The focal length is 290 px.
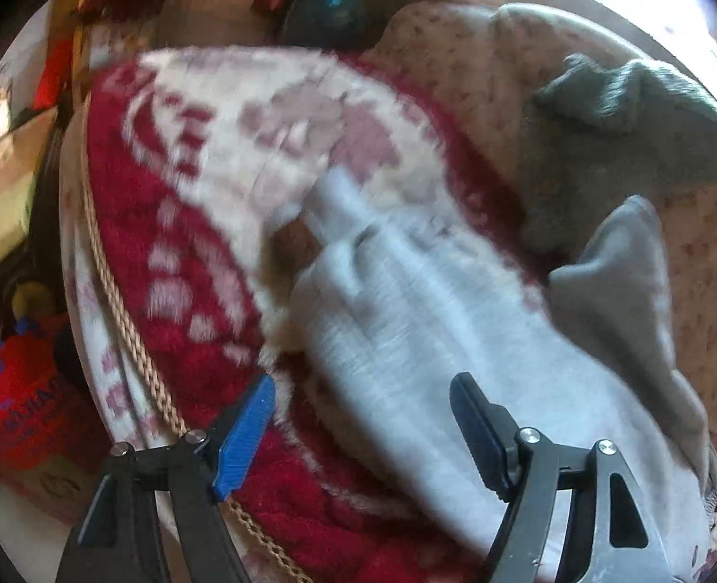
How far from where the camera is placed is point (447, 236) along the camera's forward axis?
324 millimetres

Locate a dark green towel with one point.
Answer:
(639,123)

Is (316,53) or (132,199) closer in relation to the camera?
(132,199)

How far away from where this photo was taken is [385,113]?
29.1cm

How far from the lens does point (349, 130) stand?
0.246 metres

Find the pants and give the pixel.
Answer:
(440, 340)

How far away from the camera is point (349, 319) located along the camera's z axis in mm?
142

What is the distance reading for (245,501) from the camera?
106mm

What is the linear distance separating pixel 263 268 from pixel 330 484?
14.3cm

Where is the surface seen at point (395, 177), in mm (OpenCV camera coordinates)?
(38, -119, 285)

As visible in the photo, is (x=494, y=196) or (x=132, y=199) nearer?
(x=132, y=199)

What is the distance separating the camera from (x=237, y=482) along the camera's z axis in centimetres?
6.7

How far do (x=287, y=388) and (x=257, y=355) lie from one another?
0.027 meters

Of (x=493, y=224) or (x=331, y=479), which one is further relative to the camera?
(x=493, y=224)

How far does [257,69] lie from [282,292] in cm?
25.1

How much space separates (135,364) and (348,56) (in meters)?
0.556

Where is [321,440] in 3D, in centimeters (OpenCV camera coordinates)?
(-1.9, 7.7, 13.5)

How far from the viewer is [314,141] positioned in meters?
0.218

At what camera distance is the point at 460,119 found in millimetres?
407
